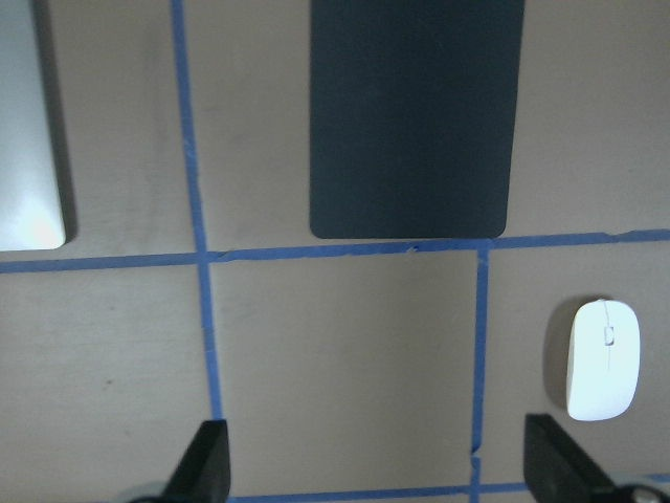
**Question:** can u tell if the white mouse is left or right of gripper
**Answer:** Right

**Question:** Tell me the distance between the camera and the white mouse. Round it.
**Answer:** Around 41 centimeters

